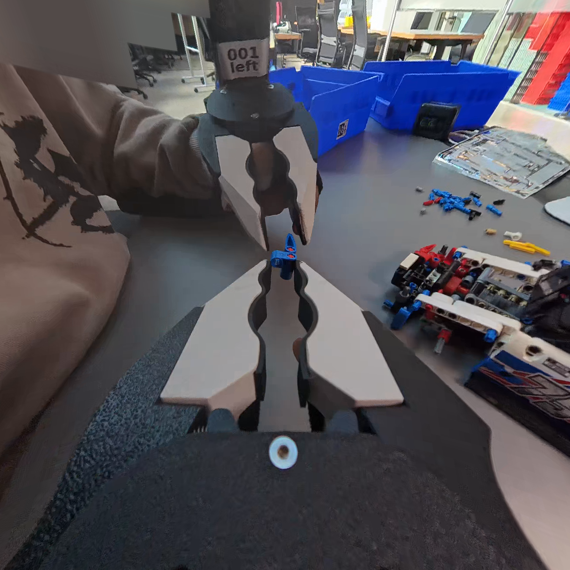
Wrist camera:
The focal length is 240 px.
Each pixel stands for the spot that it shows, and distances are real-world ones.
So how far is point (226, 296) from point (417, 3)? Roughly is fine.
333 cm.
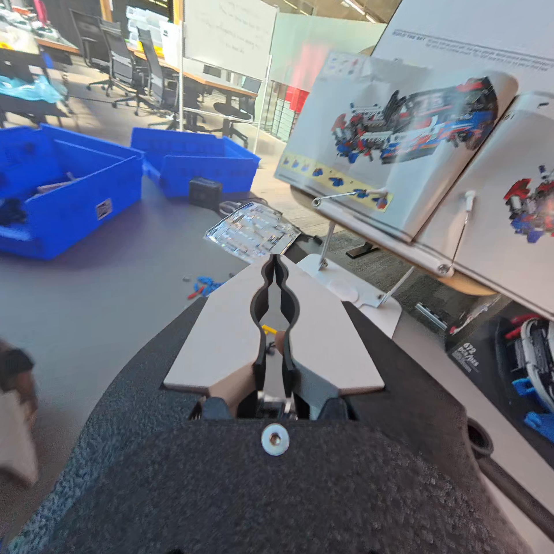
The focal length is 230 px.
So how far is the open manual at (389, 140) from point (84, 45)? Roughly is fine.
600 cm.
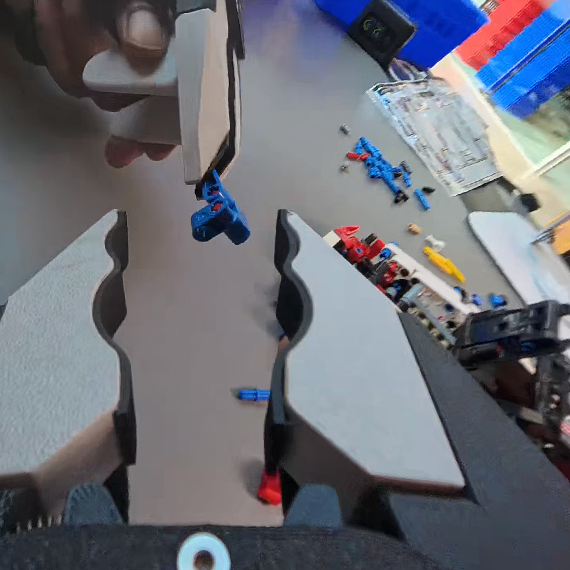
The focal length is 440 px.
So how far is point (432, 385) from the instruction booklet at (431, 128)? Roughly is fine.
55 cm.
